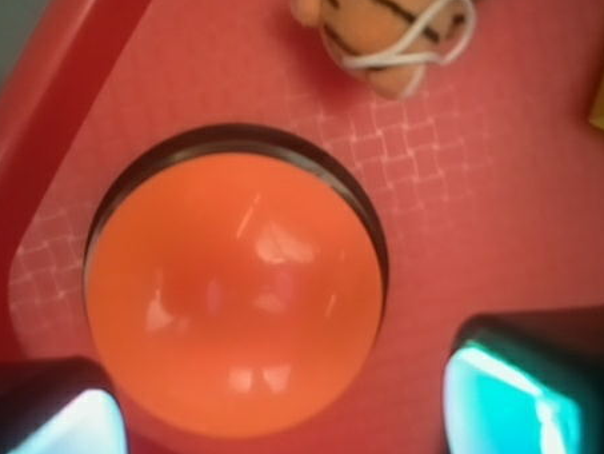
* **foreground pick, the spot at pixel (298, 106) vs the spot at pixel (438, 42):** The spot at pixel (438, 42)
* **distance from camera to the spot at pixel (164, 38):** 4.8 inches
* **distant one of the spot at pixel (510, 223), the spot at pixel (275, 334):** The spot at pixel (510, 223)
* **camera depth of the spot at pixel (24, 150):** 4.4 inches
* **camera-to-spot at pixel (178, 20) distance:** 4.8 inches
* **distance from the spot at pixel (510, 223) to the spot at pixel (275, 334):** 3.4 inches
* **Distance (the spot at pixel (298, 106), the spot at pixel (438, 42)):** 1.7 inches
